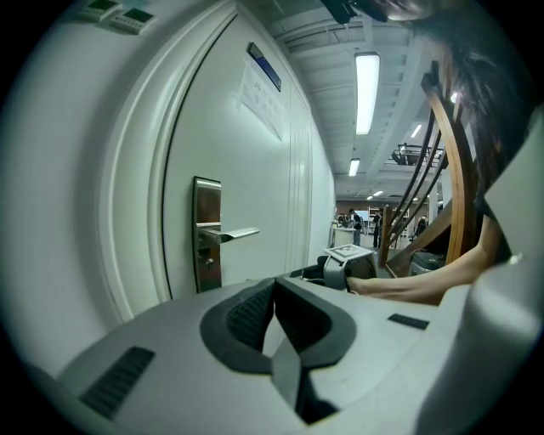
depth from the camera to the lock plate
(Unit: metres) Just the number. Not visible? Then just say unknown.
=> 0.263
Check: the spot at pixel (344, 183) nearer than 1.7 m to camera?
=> Nope.
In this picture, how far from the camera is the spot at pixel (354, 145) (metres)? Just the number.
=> 2.184
